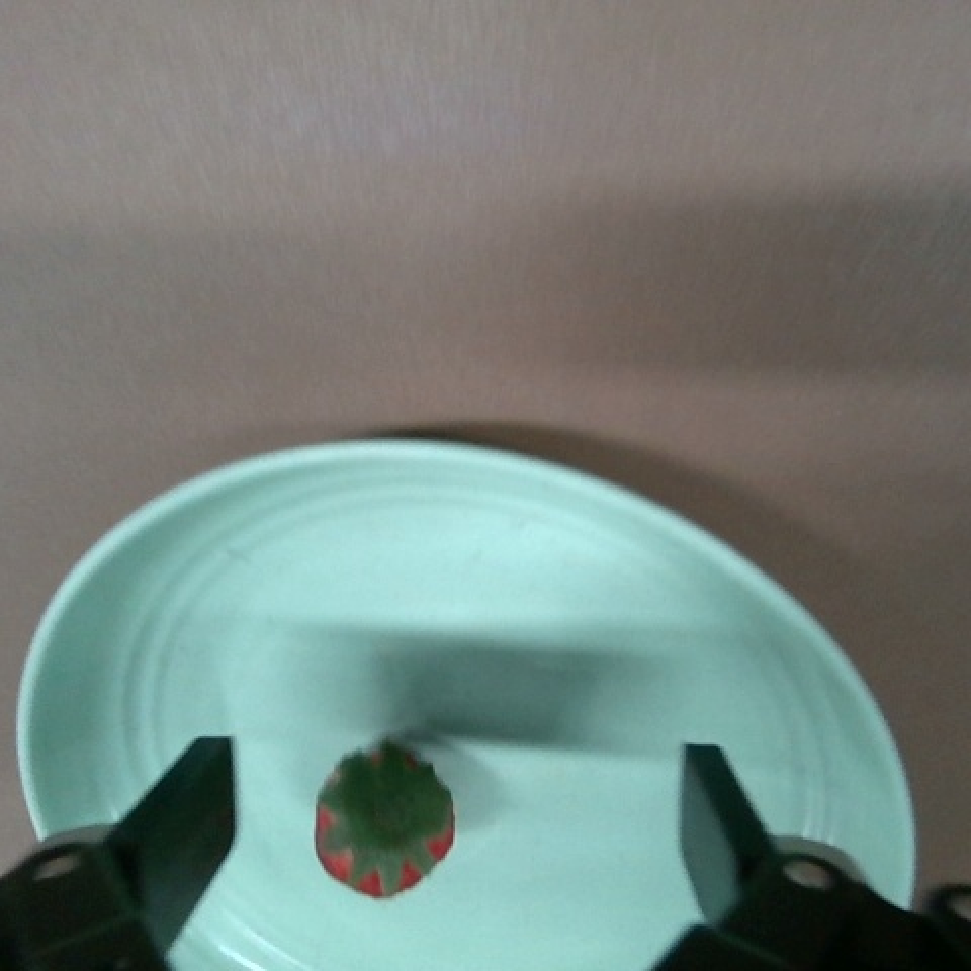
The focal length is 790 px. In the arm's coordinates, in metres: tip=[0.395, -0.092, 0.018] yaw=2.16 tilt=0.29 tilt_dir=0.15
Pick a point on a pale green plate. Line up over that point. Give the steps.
Pale green plate: pixel (460, 589)
Where the gripper would land: (476, 724)
Gap right in the image ≈ -0.002 m
Gap up in the image ≈ 0.036 m
Image right, in the arm's axes = (cos(yaw), sin(yaw)) = (cos(2.16), sin(2.16)) = (-0.556, 0.831)
Image up, in the arm's axes = (-sin(yaw), cos(yaw)) = (-0.831, -0.556)
Move = gap right × image right + gap up × image up = -0.002 × (-0.556, 0.831) + 0.036 × (-0.831, -0.556) = (-0.029, -0.022) m
New position = tip + move = (0.395, -0.092) + (-0.029, -0.022) = (0.366, -0.114) m
Distance to move = √((-0.029)² + (-0.022)²) = 0.036 m
Lined up to begin with (within 0.02 m)? 0.036 ≥ 0.02, so no
